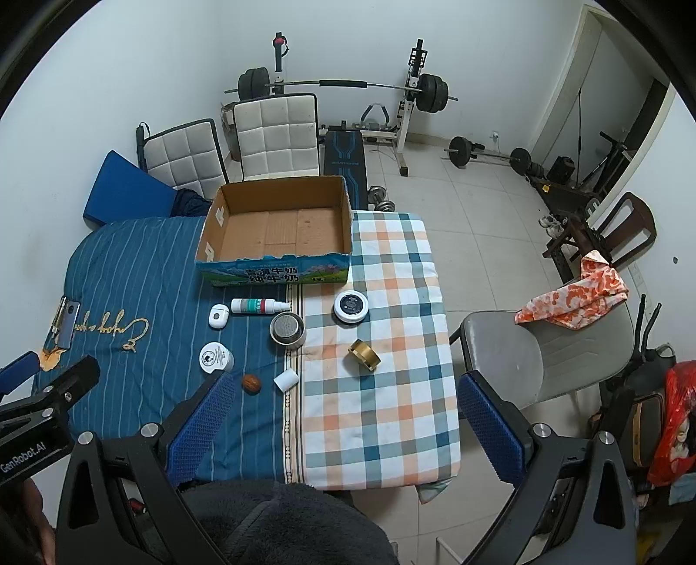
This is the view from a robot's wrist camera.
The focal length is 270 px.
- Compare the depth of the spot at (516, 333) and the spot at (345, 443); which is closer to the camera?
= spot at (345, 443)
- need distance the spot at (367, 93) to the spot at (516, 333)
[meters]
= 1.988
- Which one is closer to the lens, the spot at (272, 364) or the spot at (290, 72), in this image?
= spot at (272, 364)
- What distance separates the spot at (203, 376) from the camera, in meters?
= 0.480
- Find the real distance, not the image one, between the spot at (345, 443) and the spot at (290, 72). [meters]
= 2.252
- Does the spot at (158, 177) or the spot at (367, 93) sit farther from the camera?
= spot at (367, 93)
